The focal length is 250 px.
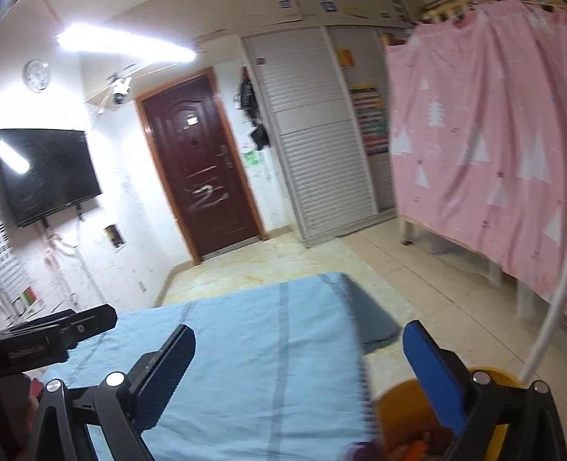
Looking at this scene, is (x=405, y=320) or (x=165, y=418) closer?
(x=165, y=418)

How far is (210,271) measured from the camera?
2.524 m

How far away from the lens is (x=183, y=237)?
269.6cm

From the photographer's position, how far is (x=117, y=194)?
1972 mm

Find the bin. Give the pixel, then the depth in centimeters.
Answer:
[398,402], 25.0 centimeters

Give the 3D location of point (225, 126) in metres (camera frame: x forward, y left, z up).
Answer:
(2.449, 0.614, 1.103)

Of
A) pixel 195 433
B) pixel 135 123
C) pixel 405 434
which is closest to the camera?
pixel 195 433

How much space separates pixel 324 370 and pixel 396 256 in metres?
1.723

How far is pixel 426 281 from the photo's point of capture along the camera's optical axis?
1349 mm

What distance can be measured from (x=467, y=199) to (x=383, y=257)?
2.714 ft

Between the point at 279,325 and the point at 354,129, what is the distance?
7.141 ft

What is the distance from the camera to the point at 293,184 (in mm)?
2145

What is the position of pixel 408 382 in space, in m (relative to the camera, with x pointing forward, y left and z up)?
(0.251, -0.160, -0.192)

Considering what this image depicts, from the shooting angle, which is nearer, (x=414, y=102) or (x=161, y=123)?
(x=414, y=102)

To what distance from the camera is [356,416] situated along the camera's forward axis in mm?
148

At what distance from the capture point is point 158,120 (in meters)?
2.327

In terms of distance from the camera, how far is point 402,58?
1256 mm

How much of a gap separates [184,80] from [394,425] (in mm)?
3007
